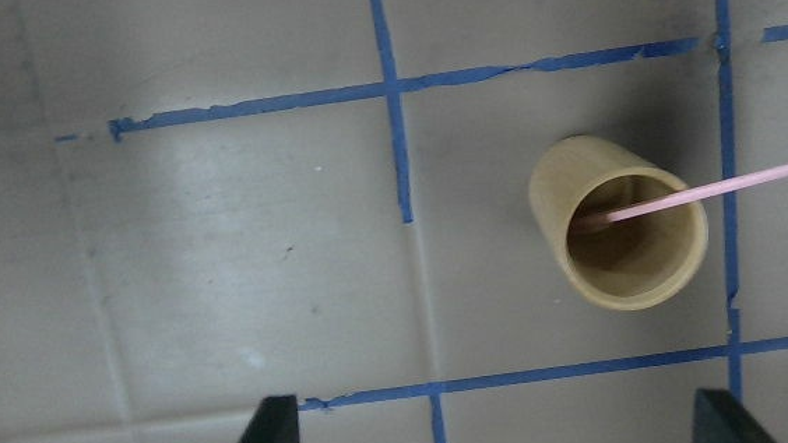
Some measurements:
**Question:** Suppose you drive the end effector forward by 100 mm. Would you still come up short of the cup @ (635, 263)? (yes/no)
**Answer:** yes

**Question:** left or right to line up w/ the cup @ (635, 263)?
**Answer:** right

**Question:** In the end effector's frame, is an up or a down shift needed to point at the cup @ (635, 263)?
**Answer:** down

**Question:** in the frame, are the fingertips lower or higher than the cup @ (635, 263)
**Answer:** lower

